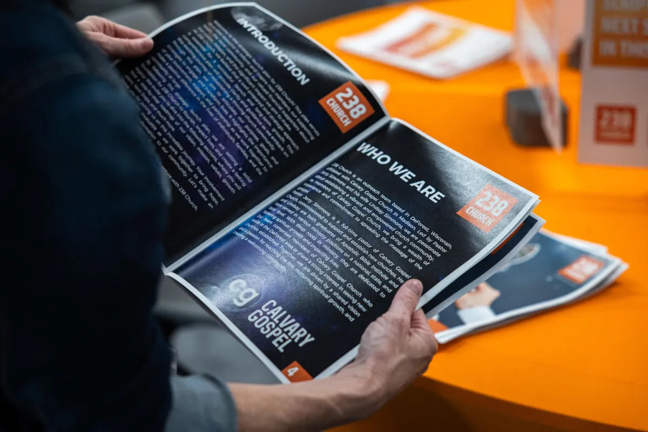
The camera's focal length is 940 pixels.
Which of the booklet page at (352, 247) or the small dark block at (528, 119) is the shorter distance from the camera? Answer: booklet page
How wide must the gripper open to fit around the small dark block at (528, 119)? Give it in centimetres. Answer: 8.3
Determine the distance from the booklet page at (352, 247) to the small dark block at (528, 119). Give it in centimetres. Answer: 46.6
